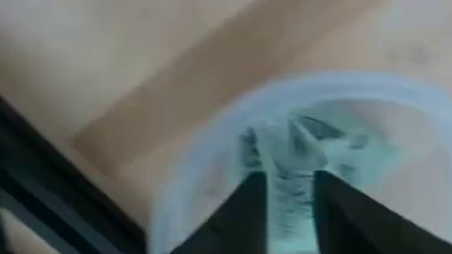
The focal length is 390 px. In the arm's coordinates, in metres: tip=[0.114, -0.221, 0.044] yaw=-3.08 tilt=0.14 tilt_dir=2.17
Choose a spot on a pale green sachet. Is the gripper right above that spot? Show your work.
Pale green sachet: pixel (292, 219)
Going straight down, the gripper lands at: (271, 124)
Error right in the image: about 0.005 m
Error up in the image: about -0.028 m
Image right, in the arm's axes = (cos(yaw), sin(yaw)) = (cos(-3.08), sin(-3.08)) = (-0.998, -0.062)
Image up, in the arm's axes = (-sin(yaw), cos(yaw)) = (0.062, -0.998)
Move = error right * image right + error up * image up = 0.005 * (-0.998, -0.062) + (-0.028) * (0.062, -0.998) = (-0.007, 0.028) m
Target = tip + move = (0.114, -0.221) + (-0.007, 0.028) = (0.107, -0.193) m
Length of the move = sqrt((-0.007)^2 + 0.028^2) = 0.029 m
Lined up (within 0.02 m)? 0.029 >= 0.02, so no
